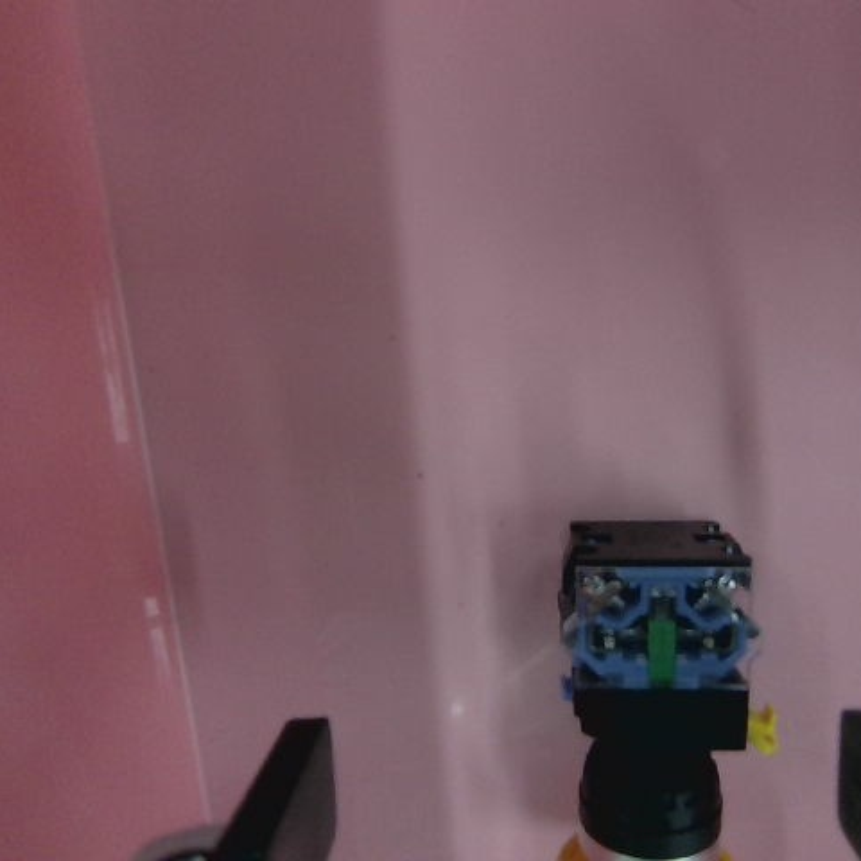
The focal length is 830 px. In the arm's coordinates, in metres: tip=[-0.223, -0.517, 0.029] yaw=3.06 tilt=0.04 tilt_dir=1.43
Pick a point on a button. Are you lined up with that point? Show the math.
Button: at (657, 646)
Spot straight below the gripper: (580, 733)
Gap right in the picture ≈ 0.014 m
Gap up in the picture ≈ 0.018 m
Picture right, in the arm's axes = (cos(yaw), sin(yaw)) = (cos(3.06), sin(3.06)) = (-0.997, 0.082)
Picture up, in the arm's axes = (-sin(yaw), cos(yaw)) = (-0.082, -0.997)
Move = gap right × picture right + gap up × picture up = 0.014 × (-0.997, 0.082) + 0.018 × (-0.082, -0.997) = (-0.015, -0.017) m
New position = tip + move = (-0.223, -0.517) + (-0.015, -0.017) = (-0.238, -0.534) m
Distance to move = √((-0.015)² + (-0.017)²) = 0.023 m
Lined up (within 0.02 m)? 0.023 ≥ 0.02, so no
